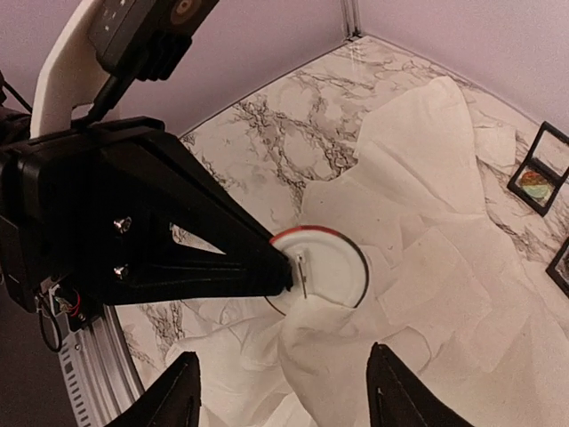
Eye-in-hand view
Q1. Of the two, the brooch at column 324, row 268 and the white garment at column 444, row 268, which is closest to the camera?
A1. the brooch

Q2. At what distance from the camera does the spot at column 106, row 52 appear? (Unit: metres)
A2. ~0.080 m

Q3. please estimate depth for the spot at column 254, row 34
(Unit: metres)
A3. ~0.568 m

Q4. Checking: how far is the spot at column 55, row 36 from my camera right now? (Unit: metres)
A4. ~0.349 m

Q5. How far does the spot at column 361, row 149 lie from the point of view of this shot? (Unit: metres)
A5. ~0.370 m

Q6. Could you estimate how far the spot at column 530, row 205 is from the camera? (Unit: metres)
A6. ~0.310 m

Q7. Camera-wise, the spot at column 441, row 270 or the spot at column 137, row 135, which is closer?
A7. the spot at column 137, row 135

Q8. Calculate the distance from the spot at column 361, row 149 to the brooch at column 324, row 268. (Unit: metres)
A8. ~0.293 m

